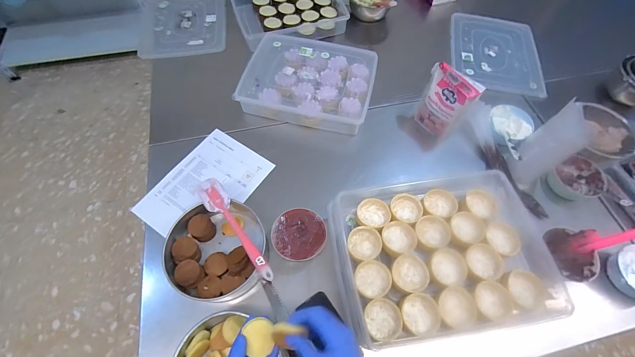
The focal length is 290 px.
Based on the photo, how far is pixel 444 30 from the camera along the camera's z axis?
1099 millimetres

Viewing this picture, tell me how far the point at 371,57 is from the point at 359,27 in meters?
0.251

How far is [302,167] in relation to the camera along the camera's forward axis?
75.7 centimetres

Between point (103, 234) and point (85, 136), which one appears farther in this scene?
point (85, 136)

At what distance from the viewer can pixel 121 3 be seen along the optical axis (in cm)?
160.0

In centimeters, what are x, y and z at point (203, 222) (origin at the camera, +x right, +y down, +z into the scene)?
(-25.0, 9.7, 63.2)

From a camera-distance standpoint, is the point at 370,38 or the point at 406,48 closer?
the point at 370,38

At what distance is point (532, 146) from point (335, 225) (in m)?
0.502

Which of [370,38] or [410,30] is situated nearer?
[370,38]

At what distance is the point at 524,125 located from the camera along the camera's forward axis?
0.767m

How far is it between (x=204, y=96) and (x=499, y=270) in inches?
35.25

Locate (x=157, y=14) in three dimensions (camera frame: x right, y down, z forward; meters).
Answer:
(-0.563, -0.579, 1.014)

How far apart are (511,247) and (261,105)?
0.675 meters

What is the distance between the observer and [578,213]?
0.697 m

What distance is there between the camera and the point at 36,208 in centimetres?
144.7

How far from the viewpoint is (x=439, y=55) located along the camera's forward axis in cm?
114.6

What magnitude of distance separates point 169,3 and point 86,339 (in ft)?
4.483

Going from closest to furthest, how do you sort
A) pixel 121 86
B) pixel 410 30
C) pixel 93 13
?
pixel 410 30, pixel 93 13, pixel 121 86

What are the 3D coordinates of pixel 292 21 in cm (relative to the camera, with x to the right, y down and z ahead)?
(-8.5, -53.4, 97.9)

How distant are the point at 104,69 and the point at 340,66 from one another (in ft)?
5.852

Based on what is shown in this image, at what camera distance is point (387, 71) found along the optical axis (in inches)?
47.96

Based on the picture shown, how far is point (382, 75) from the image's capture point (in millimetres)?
1227

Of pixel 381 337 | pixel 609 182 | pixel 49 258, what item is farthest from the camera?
pixel 49 258
